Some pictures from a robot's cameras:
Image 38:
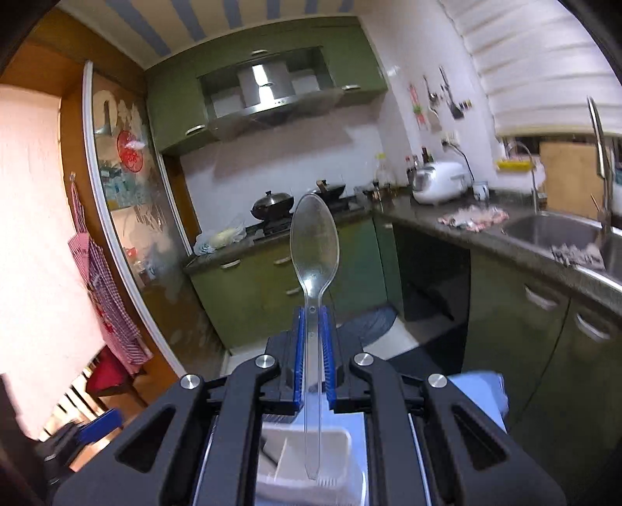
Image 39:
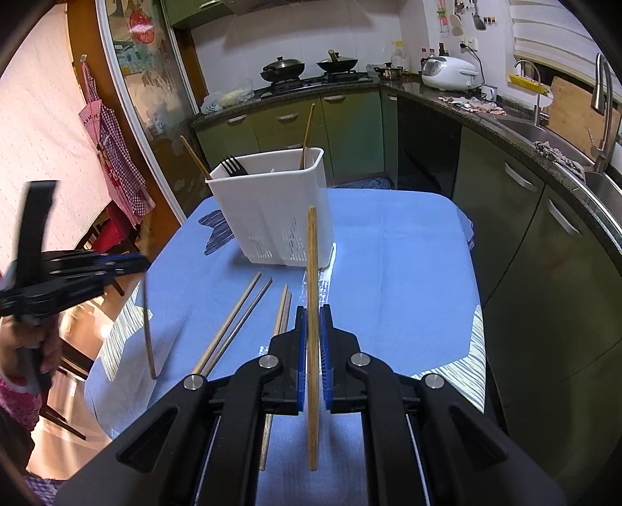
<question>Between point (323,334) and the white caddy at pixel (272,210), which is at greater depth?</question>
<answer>the white caddy at pixel (272,210)</answer>
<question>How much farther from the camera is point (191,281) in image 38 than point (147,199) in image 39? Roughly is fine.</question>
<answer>0.42 meters</answer>
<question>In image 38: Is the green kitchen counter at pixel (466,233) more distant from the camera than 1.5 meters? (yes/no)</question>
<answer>no</answer>
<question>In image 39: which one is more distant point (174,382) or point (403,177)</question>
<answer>point (403,177)</answer>
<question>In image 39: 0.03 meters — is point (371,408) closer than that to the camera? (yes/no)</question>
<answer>no</answer>
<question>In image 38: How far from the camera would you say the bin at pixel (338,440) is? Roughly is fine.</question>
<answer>around 0.17 meters</answer>
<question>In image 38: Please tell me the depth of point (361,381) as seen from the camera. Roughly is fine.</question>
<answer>around 0.07 meters</answer>
